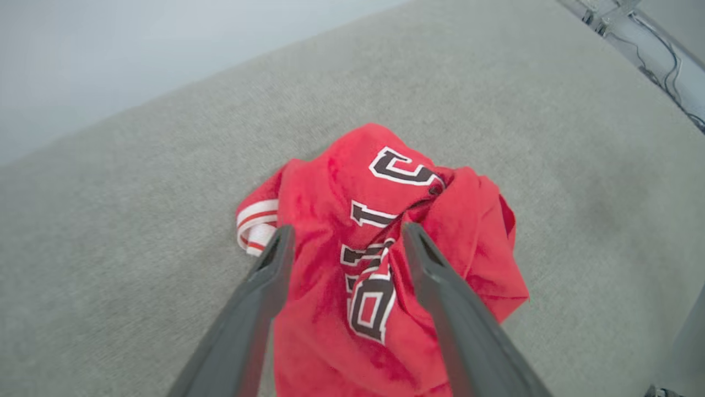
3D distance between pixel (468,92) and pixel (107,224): 13.7 inches.
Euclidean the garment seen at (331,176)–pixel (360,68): 7.1 inches.
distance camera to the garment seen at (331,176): 6.2 inches.
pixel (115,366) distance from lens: 6.4 inches.
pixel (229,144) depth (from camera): 9.3 inches.
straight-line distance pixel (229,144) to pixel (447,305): 8.8 inches.
